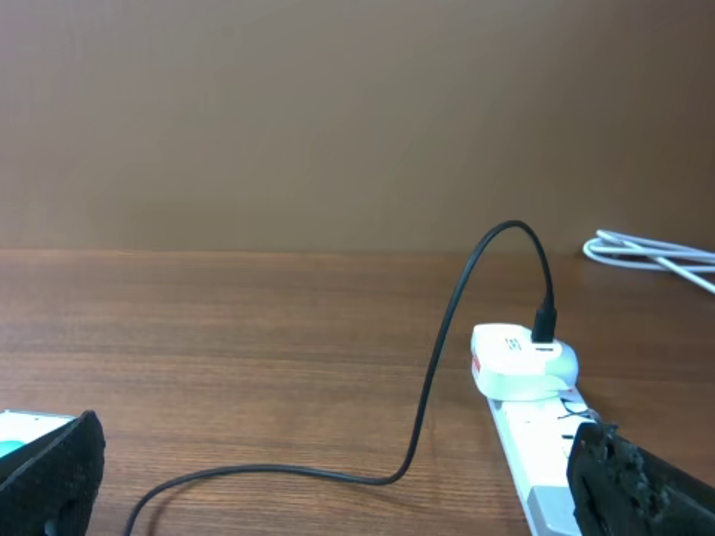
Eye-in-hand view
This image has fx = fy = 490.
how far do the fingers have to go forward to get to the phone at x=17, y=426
19.2 cm
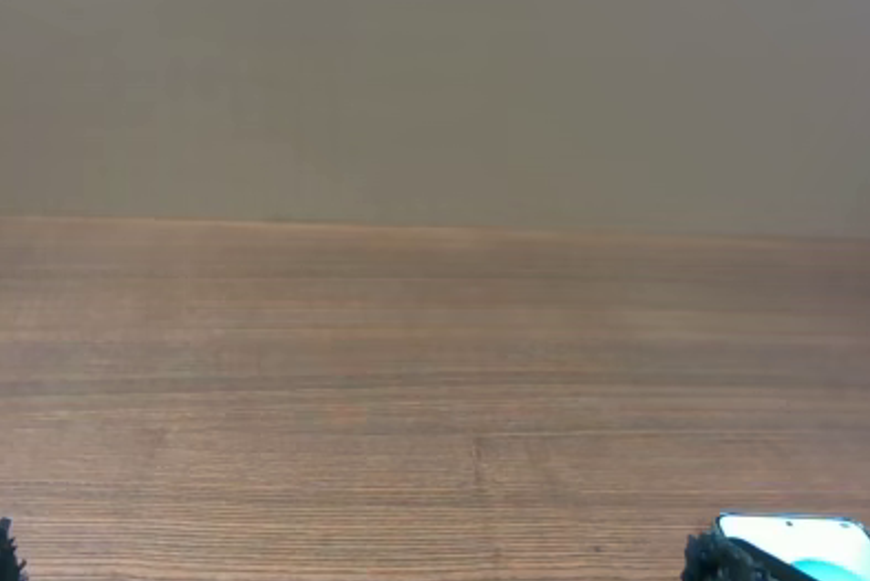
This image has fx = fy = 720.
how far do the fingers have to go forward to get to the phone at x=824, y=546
17.2 cm
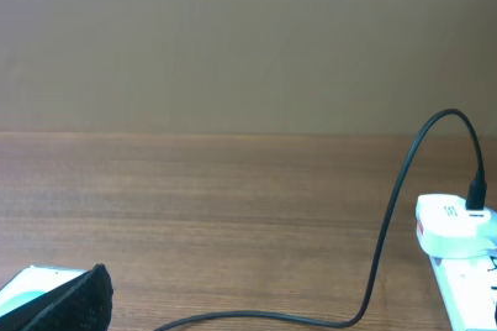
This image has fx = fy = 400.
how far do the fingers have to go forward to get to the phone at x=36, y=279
19.2 cm
